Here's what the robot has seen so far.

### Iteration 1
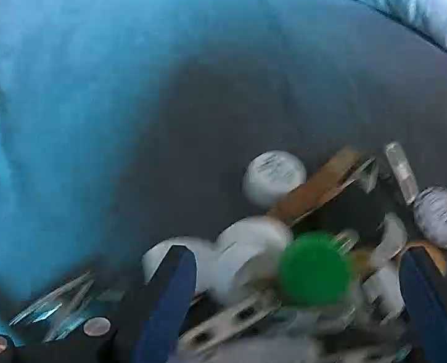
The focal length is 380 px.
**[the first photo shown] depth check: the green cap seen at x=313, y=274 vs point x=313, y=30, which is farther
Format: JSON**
{"estimate": "point x=313, y=30"}


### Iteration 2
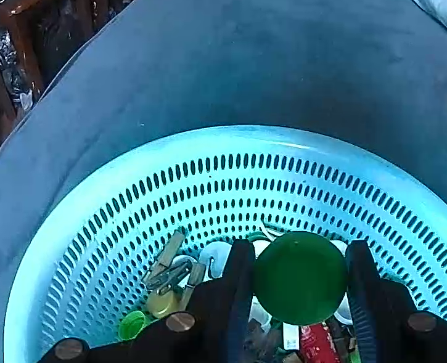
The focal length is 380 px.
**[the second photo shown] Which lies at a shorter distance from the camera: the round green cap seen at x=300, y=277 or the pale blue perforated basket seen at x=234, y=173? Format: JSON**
{"estimate": "round green cap"}


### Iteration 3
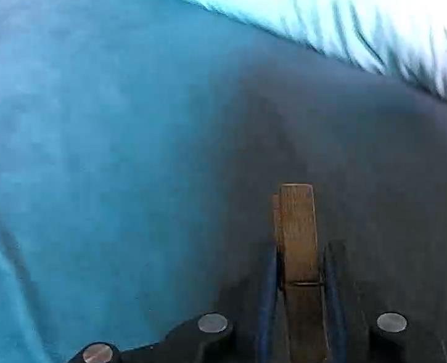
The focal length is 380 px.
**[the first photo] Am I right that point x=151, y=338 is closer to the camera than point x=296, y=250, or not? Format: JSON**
{"estimate": true}

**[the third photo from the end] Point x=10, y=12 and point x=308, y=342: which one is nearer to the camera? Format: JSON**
{"estimate": "point x=308, y=342"}

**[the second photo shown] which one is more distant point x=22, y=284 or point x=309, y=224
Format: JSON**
{"estimate": "point x=309, y=224"}

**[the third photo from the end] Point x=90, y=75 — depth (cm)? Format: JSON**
{"estimate_cm": 24.6}

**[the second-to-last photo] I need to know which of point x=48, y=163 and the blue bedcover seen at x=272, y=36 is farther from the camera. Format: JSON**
{"estimate": "blue bedcover seen at x=272, y=36"}

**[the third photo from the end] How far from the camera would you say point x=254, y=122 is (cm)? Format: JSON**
{"estimate_cm": 23.9}

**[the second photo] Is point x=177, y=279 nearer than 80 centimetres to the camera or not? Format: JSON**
{"estimate": true}

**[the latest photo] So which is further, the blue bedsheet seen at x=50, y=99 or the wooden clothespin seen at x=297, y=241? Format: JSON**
{"estimate": "blue bedsheet"}

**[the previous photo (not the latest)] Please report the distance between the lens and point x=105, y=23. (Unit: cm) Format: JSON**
{"estimate_cm": 146.3}

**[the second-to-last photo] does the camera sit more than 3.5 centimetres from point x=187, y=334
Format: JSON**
{"estimate": true}

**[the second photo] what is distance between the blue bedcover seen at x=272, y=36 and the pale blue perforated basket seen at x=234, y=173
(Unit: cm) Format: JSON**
{"estimate_cm": 40.9}

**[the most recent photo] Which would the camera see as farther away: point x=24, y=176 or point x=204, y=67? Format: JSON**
{"estimate": "point x=204, y=67"}

